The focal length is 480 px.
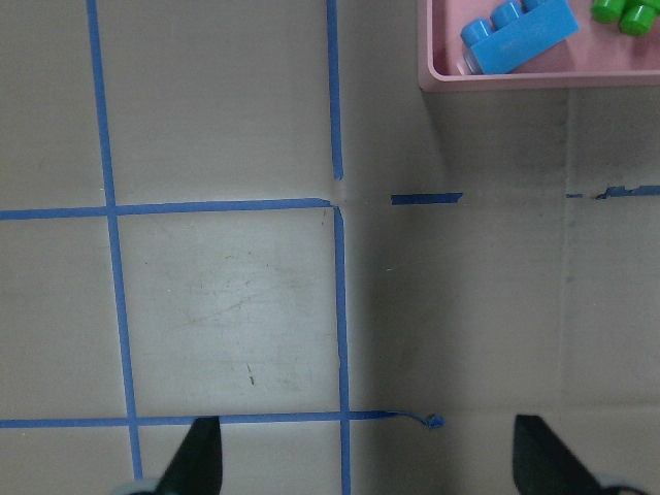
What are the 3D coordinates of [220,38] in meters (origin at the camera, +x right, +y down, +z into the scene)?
(-0.112, -0.211, 0.478)

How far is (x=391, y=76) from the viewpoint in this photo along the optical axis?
0.481 metres

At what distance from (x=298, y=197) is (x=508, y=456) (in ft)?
1.228

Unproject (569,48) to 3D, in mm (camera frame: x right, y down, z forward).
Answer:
(235, -199, 473)

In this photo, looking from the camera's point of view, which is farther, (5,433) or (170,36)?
(5,433)

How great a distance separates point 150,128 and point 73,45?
11.0 cm

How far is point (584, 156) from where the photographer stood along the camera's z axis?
1.609 feet

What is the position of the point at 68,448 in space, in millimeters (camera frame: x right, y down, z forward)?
(-302, 228, 546)

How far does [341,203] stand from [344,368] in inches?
7.15

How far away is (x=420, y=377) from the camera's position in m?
0.528

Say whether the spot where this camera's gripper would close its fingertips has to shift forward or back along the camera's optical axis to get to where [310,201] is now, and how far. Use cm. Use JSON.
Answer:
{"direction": "forward", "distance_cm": 34.1}

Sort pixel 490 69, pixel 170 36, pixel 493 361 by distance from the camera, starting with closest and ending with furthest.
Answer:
pixel 490 69, pixel 170 36, pixel 493 361

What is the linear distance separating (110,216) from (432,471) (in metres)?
0.454

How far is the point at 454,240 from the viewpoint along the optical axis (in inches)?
19.88

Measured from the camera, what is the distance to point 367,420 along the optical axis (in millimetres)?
536

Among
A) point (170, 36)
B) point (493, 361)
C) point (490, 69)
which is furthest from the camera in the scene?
point (493, 361)

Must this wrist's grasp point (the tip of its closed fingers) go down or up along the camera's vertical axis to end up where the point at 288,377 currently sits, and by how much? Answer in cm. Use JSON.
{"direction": "down", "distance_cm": 8.5}

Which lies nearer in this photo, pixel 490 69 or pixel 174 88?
pixel 490 69

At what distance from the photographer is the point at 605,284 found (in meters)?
0.510

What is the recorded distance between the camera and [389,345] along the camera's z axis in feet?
1.717

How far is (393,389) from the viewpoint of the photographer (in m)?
0.530

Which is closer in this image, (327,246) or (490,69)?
(490,69)

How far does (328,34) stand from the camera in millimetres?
476

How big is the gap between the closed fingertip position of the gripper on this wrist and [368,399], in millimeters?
389

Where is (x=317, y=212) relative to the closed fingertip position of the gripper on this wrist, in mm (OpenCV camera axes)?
(-29, -96, 342)

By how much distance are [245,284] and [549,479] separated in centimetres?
42.2

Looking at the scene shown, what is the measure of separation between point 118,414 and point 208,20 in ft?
1.428
